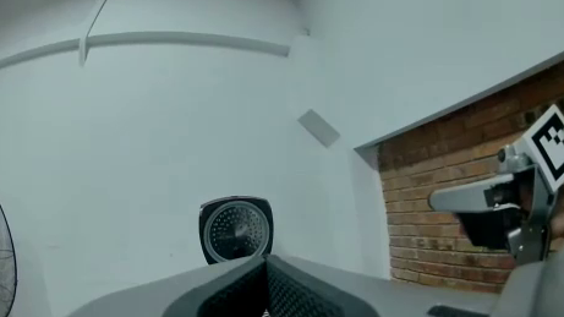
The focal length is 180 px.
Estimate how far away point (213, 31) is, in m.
0.887
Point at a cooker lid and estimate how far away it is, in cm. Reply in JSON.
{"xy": [236, 228], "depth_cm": 62.1}
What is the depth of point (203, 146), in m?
0.815
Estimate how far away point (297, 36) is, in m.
0.989
